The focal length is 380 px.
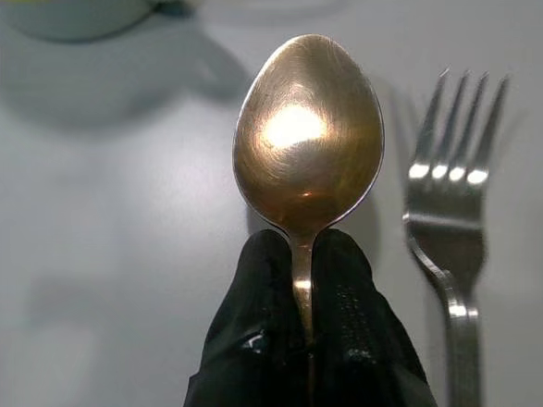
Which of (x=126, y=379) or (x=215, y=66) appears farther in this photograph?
(x=215, y=66)

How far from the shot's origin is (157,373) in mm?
102

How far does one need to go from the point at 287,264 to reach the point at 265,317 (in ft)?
0.07

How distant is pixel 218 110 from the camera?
13.8 centimetres

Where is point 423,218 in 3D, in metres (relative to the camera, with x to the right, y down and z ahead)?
(0.049, 0.005, 0.121)

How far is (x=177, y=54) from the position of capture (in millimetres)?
150

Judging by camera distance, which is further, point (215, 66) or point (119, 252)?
point (215, 66)

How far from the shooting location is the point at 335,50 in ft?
0.37

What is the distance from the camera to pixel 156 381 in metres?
0.10

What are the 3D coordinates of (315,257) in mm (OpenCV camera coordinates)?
(11, 13, 91)

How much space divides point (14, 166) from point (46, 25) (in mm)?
58

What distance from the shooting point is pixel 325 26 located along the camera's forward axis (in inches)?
6.19

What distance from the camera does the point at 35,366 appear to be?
0.10 meters

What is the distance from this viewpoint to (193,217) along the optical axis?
4.74 inches

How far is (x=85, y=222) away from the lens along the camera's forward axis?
4.72 inches

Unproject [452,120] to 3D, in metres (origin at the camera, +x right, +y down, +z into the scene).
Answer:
(0.065, -0.030, 0.135)

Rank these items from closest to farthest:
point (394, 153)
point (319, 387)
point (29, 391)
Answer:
point (319, 387)
point (29, 391)
point (394, 153)

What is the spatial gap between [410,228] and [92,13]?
5.58 inches

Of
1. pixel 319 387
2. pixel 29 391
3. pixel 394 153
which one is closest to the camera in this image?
pixel 319 387

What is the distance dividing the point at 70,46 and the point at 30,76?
0.79 inches

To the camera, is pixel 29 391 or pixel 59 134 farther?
pixel 59 134

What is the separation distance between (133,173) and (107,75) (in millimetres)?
46

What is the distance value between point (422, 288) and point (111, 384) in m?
0.09
